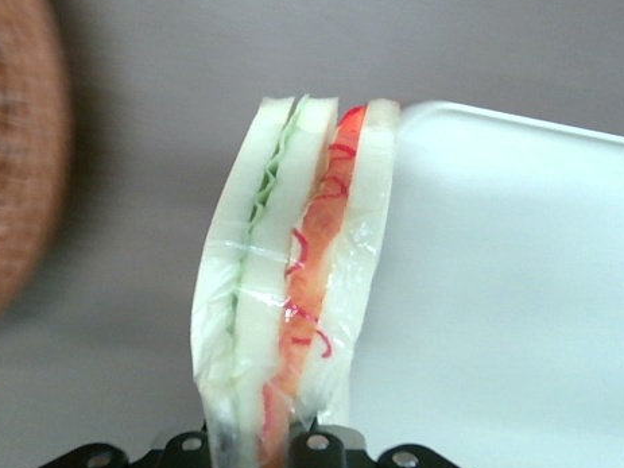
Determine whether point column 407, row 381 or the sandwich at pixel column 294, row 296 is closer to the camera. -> The sandwich at pixel column 294, row 296.
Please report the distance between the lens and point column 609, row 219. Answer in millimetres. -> 288 mm or so.
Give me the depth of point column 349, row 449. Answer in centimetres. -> Maybe 12.1 cm.
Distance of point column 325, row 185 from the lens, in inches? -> Approximately 6.1 in.
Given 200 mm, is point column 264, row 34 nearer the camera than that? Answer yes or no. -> No
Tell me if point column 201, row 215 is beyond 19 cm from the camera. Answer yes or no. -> Yes
